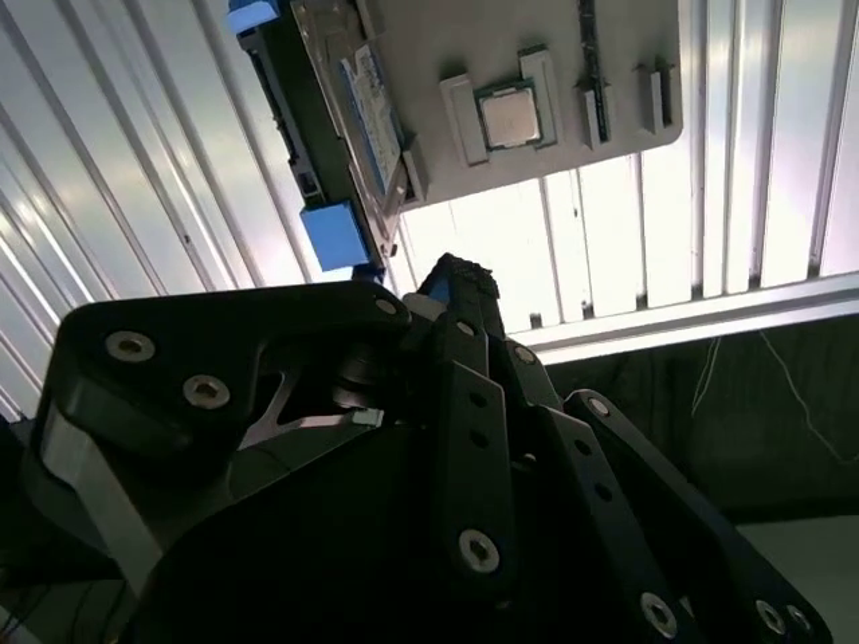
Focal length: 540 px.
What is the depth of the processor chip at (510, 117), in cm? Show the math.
Real span ≈ 3.3 cm
Endpoints: (504, 90), (516, 145)
Apparent span = √((516 - 504)² + (145 - 90)²) = 56 px
Depth = focal length × real span / apparent span = 540 × 3.3 / 56 = 31.8 cm
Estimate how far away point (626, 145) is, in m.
0.331
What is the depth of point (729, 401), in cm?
148.4
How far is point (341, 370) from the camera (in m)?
0.107
